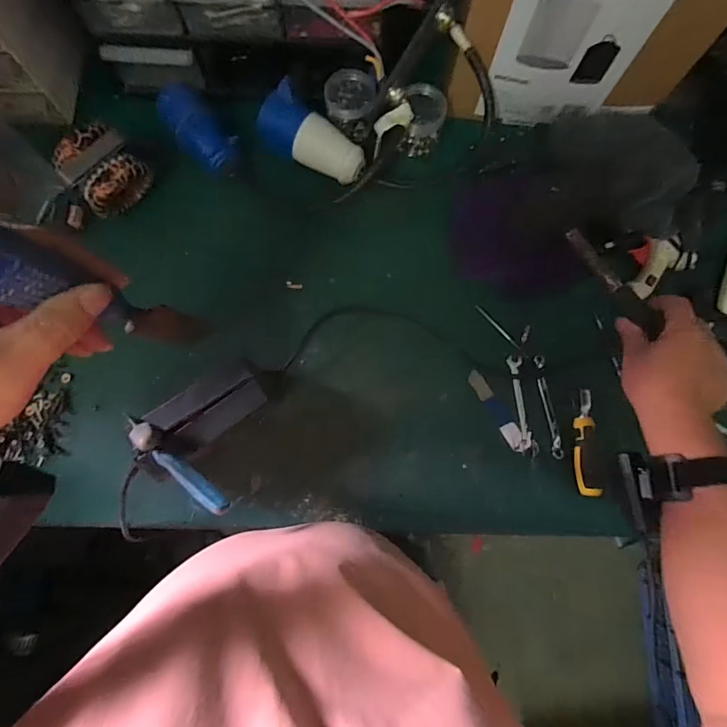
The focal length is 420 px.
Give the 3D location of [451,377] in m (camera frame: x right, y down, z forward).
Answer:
(0.107, 0.017, 0.515)

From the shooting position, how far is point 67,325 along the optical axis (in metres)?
0.19

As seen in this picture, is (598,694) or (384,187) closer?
(384,187)

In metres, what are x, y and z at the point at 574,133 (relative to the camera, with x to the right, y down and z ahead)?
(0.263, -0.288, 0.530)

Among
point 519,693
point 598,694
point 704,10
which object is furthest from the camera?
point 519,693

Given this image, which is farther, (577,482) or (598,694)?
(598,694)

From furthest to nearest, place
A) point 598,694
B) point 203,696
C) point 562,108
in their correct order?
point 598,694 > point 562,108 > point 203,696

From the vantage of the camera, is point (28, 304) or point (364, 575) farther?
point (364, 575)

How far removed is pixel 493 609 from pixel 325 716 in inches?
51.38

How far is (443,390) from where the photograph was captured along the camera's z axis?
1.677 ft

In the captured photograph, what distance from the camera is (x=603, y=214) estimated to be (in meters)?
0.54

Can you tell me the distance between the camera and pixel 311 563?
0.31 meters

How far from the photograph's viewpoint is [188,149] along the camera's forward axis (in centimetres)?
53.5

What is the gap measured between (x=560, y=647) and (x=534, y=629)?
0.07 m

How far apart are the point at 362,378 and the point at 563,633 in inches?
45.43

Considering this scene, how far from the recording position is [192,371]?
50.4cm

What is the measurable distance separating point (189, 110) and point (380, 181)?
250mm

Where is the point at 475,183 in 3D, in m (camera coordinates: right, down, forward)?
(0.148, -0.239, 0.561)

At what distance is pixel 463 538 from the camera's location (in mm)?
1278

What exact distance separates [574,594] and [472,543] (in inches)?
11.61

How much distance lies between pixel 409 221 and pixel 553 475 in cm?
37.7

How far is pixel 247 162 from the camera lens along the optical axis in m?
0.54

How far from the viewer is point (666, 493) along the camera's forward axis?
33.3 centimetres
